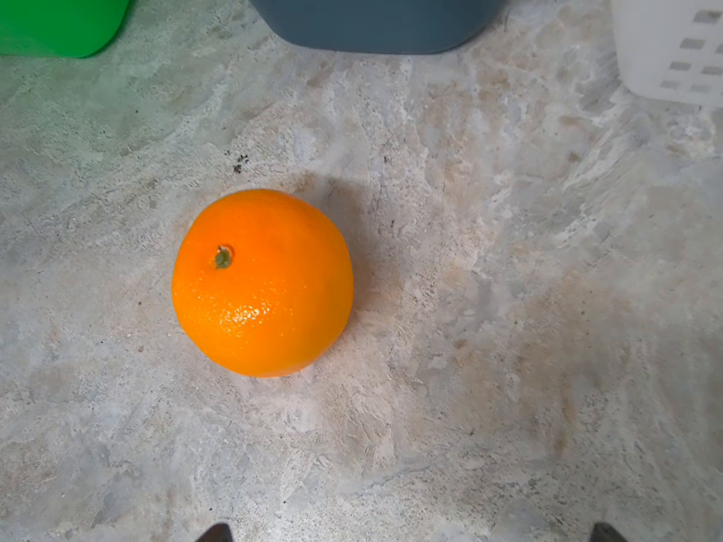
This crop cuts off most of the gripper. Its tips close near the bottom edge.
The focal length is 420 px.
The gripper is lined up with the orange near <265, 269> once it moves 6 centimeters to the left and 3 centimeters up.
The forward offset of the orange near <265, 269> from the gripper's fingertips along the gripper's axis is 9 centimeters.
